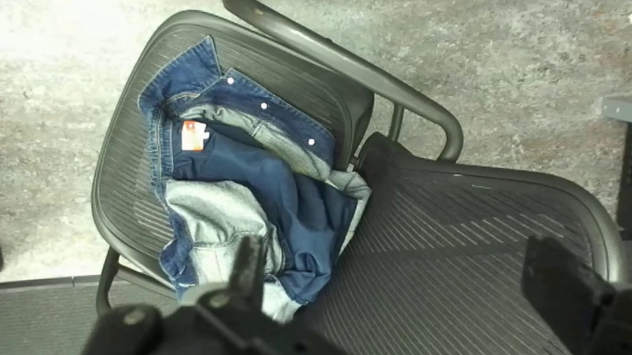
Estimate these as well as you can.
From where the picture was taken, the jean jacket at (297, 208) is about 73.8 centimeters away.
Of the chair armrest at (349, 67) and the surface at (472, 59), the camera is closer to the chair armrest at (349, 67).
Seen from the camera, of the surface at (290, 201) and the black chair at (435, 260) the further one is the surface at (290, 201).
